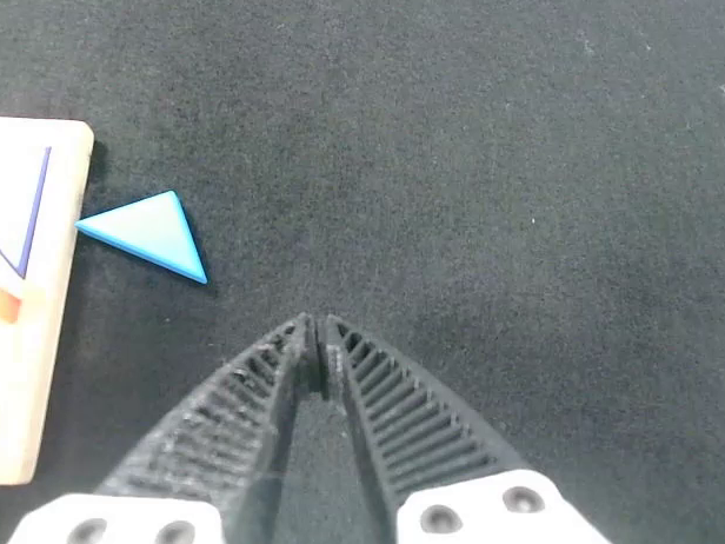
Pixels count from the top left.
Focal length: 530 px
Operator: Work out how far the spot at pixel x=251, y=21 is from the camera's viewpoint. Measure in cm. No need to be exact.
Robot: 22
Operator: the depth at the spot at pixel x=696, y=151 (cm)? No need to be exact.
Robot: 21
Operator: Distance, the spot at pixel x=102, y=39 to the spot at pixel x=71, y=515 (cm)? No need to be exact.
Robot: 19
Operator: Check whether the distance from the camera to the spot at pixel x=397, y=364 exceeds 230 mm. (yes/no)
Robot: no
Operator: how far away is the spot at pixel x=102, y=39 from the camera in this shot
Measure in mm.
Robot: 208
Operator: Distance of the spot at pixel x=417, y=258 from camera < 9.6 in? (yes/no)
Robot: yes
